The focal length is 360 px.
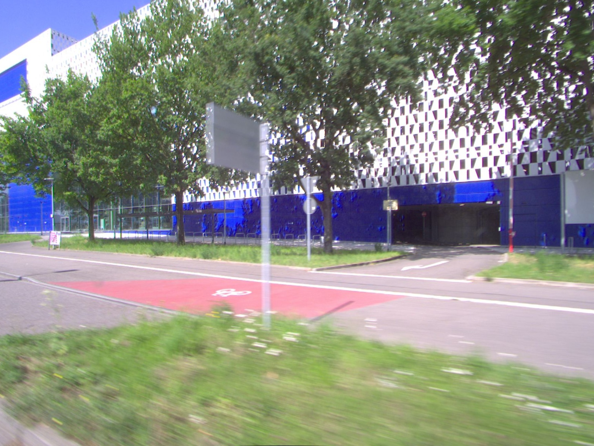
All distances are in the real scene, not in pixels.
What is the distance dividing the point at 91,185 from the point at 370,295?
28563 mm

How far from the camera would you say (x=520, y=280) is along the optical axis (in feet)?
29.5

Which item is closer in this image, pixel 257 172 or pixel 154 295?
pixel 257 172

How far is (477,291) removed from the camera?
27.1ft

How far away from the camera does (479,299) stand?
24.3ft

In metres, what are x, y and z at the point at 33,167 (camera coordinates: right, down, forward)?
(-19.76, -4.03, 26.54)

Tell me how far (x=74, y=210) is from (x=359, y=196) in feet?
80.5

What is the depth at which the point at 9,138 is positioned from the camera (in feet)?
82.0

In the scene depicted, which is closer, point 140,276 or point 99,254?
point 140,276

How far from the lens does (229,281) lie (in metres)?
10.2

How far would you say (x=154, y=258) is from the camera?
54.7 ft

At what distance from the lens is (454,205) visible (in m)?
31.6

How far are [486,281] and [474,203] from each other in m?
22.0

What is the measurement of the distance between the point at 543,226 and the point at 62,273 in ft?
90.1

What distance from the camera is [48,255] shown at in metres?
19.0

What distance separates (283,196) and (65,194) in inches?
763

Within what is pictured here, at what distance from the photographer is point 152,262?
587 inches

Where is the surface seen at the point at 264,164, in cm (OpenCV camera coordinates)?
(-46, -78, 510)

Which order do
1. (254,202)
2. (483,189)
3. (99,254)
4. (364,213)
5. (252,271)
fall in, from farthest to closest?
(254,202), (364,213), (483,189), (99,254), (252,271)

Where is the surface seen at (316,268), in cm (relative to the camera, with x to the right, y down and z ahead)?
(63, 149, 1230)

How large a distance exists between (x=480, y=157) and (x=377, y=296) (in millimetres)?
27541

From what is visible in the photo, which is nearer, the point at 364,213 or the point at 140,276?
the point at 140,276

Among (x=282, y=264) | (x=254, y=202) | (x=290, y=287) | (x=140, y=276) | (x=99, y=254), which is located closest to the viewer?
(x=290, y=287)
